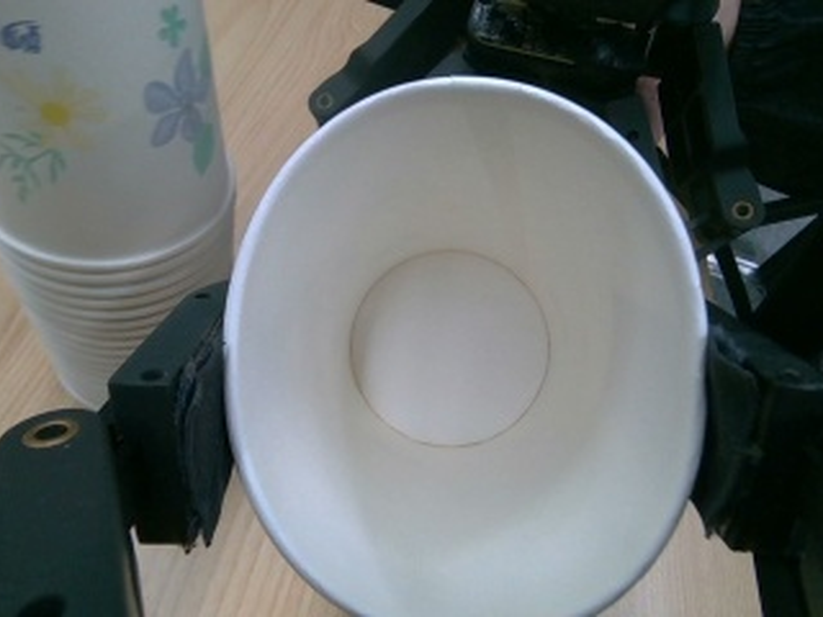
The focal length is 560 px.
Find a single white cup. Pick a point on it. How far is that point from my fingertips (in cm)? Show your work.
Where the fingertips would meet: pixel (431, 340), depth ≈ 11.2 cm
Single white cup: pixel (453, 348), depth ≈ 13.0 cm
Forward = object depth - fingertip depth = 13.0 - 11.2 = 1.8 cm
Right of the fingertips ≈ 0.7 cm
Down from the fingertips ≈ 0.3 cm
Total distance = sqrt(forward^2 + right^2 + down^2) = sqrt(1.8^2 + 0.7^2 + 0.3^2) = 2.0 cm
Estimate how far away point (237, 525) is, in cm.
20.4
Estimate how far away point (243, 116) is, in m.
0.344
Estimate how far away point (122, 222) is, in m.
0.141
